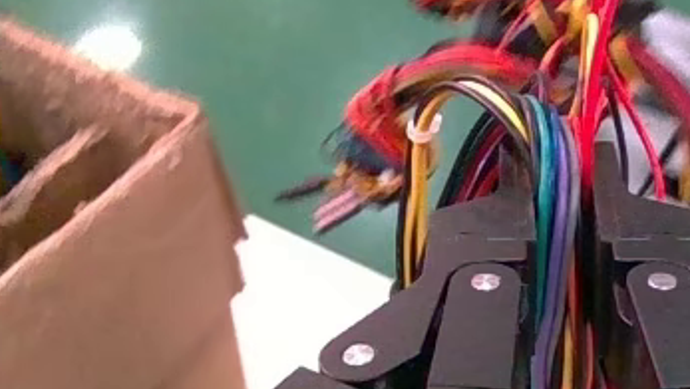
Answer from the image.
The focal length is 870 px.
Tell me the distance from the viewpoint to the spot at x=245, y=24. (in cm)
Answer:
215.7 centimetres.
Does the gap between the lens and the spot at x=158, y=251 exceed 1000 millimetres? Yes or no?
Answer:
No.
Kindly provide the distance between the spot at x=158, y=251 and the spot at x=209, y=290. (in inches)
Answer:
2.5 inches.
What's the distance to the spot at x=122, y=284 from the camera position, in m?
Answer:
0.446 metres.
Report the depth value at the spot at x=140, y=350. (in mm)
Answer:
480 millimetres.
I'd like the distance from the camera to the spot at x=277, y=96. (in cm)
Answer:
197.8 centimetres.
